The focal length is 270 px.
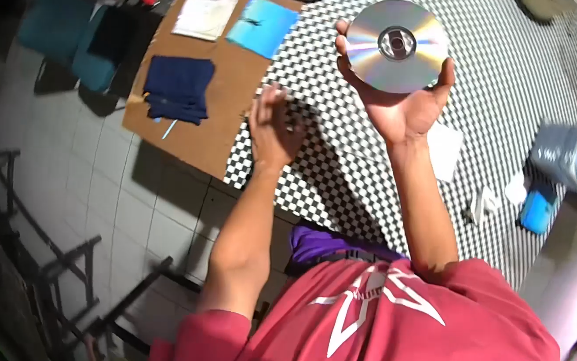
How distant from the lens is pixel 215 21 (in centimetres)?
51.8

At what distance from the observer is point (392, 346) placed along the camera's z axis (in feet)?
0.617

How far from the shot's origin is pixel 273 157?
0.519m

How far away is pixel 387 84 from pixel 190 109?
43.3 cm

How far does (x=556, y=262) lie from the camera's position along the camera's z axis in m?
1.293

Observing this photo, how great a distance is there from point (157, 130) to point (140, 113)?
6.7 cm

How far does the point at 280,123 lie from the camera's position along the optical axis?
1.737 ft

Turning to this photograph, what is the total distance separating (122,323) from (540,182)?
187.7cm

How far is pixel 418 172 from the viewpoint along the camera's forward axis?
0.328 m

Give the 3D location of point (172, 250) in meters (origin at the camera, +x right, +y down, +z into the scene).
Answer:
(-0.756, 0.443, 1.585)

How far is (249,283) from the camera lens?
0.952ft

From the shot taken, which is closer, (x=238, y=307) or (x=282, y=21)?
(x=238, y=307)

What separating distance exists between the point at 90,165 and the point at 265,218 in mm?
1774

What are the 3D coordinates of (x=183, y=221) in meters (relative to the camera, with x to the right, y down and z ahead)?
(-0.628, 0.243, 1.509)

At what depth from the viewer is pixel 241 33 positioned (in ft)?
1.718

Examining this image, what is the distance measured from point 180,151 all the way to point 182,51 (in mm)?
224

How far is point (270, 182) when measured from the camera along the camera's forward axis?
18.70 inches

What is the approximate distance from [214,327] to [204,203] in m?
1.326

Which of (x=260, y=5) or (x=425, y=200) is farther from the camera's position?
(x=260, y=5)

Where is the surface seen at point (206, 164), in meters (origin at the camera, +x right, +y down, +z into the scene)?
(-0.179, -0.034, 0.573)

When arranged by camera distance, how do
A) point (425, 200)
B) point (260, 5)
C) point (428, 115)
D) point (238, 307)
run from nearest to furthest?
point (238, 307), point (428, 115), point (425, 200), point (260, 5)

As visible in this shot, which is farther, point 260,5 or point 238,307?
point 260,5

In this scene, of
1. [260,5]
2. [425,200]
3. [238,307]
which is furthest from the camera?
[260,5]
